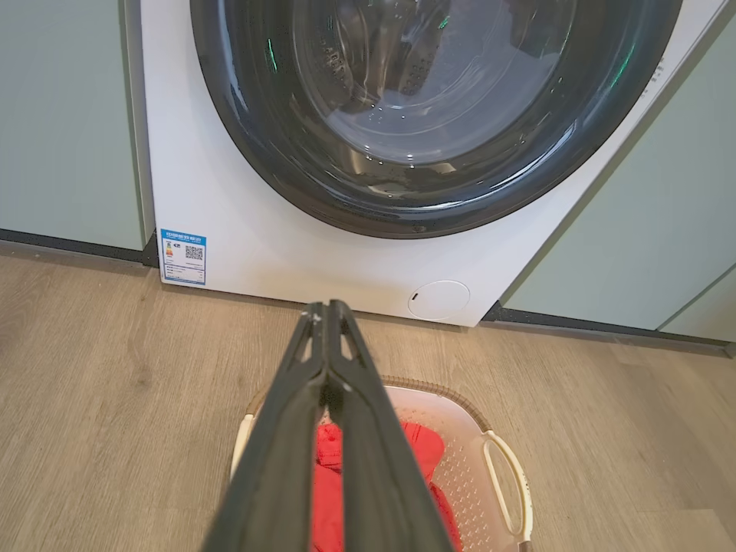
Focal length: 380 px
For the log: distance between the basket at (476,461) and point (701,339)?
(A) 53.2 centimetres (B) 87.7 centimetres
(B)
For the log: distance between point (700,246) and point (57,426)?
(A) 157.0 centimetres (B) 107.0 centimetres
(B)
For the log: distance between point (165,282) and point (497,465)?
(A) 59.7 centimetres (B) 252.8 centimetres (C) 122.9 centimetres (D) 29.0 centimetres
(A)
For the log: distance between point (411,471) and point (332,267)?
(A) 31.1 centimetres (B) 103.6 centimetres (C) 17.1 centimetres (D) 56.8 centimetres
(D)
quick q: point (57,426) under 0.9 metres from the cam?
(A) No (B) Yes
(B)
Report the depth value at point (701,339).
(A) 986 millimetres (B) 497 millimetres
(A)
